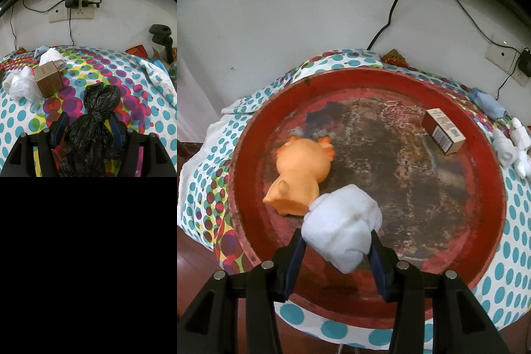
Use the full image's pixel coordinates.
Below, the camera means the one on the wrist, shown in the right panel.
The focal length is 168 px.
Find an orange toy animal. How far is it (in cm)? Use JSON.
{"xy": [301, 180], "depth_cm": 13.8}
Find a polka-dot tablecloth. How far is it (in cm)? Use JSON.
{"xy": [201, 174], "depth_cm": 32.0}
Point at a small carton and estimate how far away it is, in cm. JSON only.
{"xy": [444, 133], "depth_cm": 17.1}
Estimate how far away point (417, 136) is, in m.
0.200
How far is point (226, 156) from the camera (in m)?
0.341
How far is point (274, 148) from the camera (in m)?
0.200
